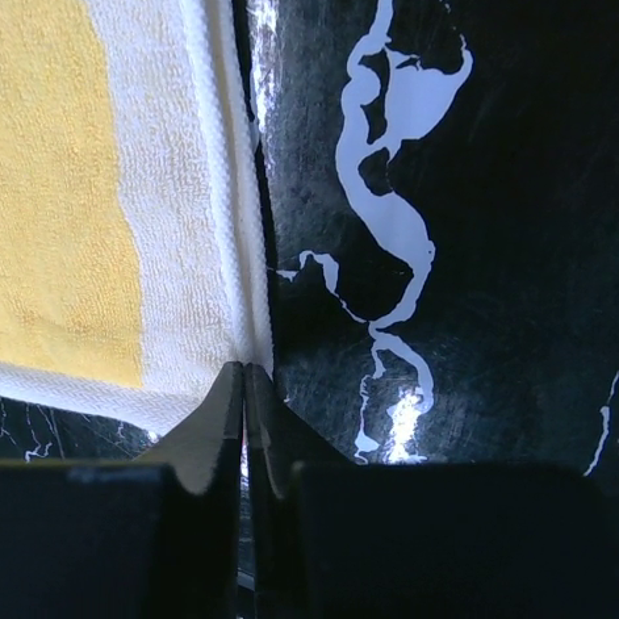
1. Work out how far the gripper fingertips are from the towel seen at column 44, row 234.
7.3 cm from the fingertips.
